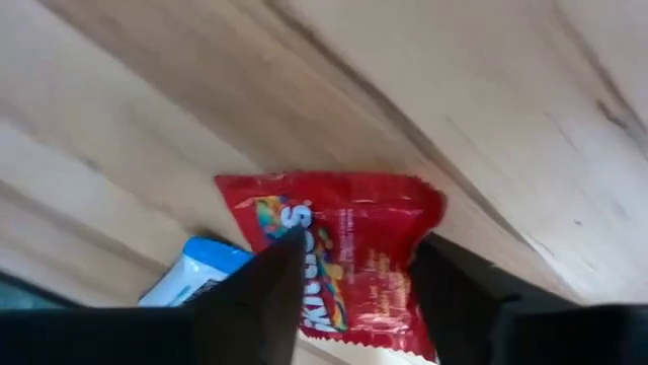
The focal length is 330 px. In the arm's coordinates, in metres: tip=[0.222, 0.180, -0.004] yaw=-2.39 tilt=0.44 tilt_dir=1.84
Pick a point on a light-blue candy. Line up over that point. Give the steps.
Light-blue candy: at (193, 279)
Spot straight below the gripper: (362, 239)
Offset right in the picture: about -0.064 m
Offset up in the picture: about -0.029 m
Picture right, in the arm's axes = (cos(yaw), sin(yaw)) = (cos(-2.39), sin(-2.39)) = (-0.731, -0.683)
Picture up, in the arm's axes = (-sin(yaw), cos(yaw)) = (0.683, -0.731)
Move = offset right * picture right + offset up * picture up = -0.064 * (-0.731, -0.683) + (-0.029) * (0.683, -0.731) = (0.027, 0.065) m
Target = tip + move = (0.222, 0.180) + (0.027, 0.065) = (0.249, 0.245) m
Length of the move = sqrt(0.027^2 + 0.065^2) = 0.070 m
Lined up to begin with (within 0.02 m)? 0.070 >= 0.02, so no
